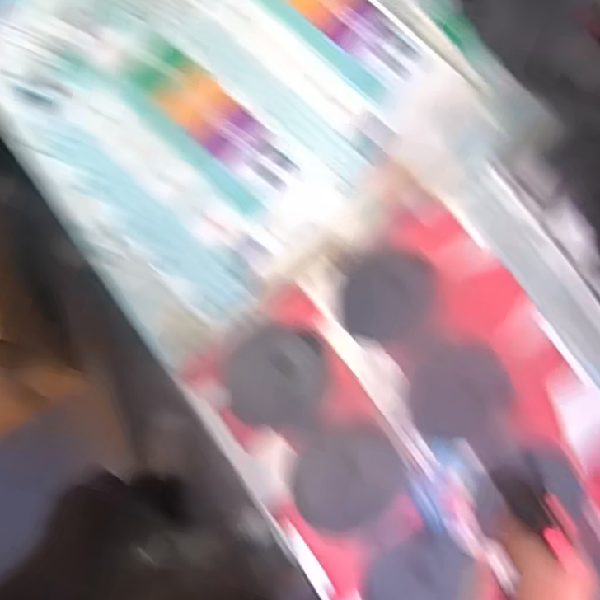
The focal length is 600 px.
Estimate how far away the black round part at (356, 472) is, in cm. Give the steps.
Edge pixels: (292, 481), (407, 481)
True size ≈ 14.5 cm
Size in pixels = 407 − 292 = 115 px
Depth = focal length × true size / size in pixels = 600 × 14.5 / 115 = 75.7 cm
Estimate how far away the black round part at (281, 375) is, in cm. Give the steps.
Edge pixels: (221, 375), (328, 375)
True size ≈ 13.9 cm
Size in pixels = 328 − 221 = 107 px
Depth = focal length × true size / size in pixels = 600 × 13.9 / 107 = 77.9 cm
